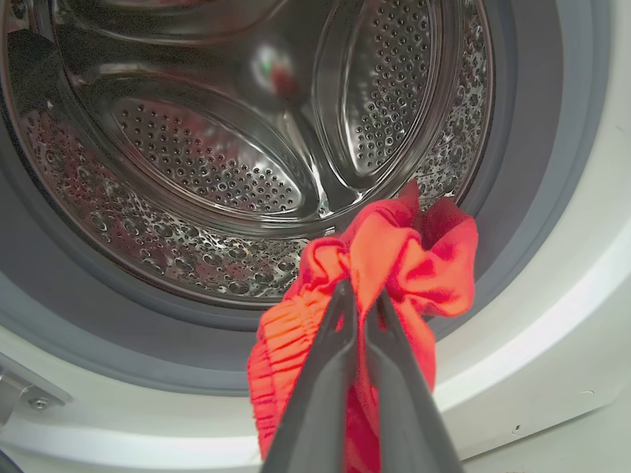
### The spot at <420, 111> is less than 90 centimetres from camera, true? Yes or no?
Yes

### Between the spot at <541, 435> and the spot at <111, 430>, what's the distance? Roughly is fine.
Roughly 49 centimetres

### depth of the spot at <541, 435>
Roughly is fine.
Roughly 39 centimetres

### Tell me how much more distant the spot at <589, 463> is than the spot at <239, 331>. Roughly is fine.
Roughly 9 centimetres

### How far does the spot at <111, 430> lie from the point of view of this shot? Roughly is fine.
Roughly 24 centimetres

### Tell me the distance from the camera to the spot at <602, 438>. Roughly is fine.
Roughly 37 centimetres

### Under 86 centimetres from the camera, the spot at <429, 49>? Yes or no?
Yes

